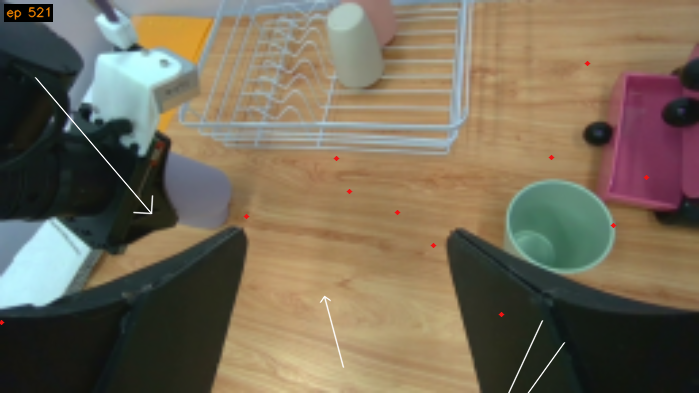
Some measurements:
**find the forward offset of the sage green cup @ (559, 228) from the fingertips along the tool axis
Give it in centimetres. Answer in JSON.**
{"value_cm": 14.0}

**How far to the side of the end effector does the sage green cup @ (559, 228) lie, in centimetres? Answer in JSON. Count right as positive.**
{"right_cm": 24.2}

